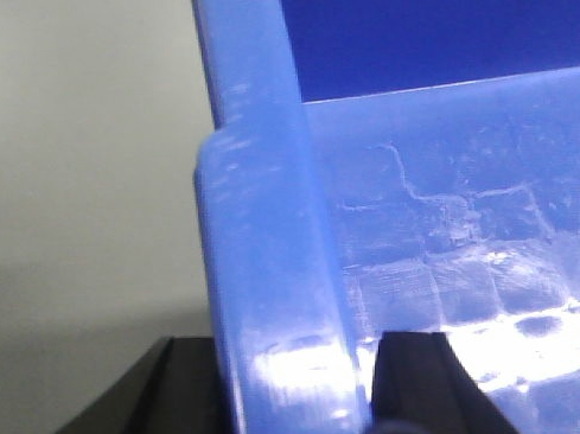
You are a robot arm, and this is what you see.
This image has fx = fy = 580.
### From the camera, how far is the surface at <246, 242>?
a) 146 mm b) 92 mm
b

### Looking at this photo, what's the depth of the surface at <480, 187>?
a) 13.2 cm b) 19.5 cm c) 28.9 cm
c

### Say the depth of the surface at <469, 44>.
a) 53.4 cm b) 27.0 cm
b

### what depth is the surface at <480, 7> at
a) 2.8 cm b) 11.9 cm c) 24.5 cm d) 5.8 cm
c

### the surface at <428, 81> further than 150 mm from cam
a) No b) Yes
b

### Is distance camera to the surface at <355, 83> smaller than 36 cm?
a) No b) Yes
b

